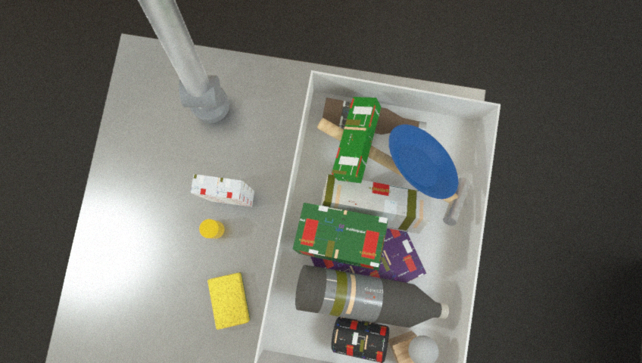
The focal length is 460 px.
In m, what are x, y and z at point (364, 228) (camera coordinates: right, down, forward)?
(0.084, 0.090, 0.889)

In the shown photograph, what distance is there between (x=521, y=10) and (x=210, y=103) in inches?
66.28

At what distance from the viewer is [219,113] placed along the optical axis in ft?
3.400

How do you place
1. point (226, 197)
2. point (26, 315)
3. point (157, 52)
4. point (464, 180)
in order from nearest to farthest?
point (226, 197)
point (464, 180)
point (157, 52)
point (26, 315)

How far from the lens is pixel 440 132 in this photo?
106.7 centimetres

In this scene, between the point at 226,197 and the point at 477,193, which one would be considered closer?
the point at 226,197

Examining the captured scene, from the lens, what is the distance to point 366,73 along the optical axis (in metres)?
1.088

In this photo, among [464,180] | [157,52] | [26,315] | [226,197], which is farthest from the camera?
[26,315]

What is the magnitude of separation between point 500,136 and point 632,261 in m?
0.745

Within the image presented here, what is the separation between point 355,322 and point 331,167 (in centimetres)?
34.3

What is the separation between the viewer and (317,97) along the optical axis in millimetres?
1076

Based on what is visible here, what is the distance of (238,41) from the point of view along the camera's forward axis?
79.73 inches

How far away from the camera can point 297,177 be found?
1.050 meters

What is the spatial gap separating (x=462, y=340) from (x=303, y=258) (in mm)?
369

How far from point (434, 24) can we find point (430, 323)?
147.0 centimetres

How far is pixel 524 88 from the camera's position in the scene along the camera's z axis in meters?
2.007

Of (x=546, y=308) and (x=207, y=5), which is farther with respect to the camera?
(x=207, y=5)

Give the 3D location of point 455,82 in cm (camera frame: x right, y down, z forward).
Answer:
(58.7, -43.5, 200.9)

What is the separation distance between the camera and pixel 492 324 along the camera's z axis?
1870 mm

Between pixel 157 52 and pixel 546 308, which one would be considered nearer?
pixel 157 52

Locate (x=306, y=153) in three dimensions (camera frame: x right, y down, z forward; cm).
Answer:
(-3.4, -6.5, 105.8)

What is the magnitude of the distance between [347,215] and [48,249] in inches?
61.16

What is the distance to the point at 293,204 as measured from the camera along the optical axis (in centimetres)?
104.1
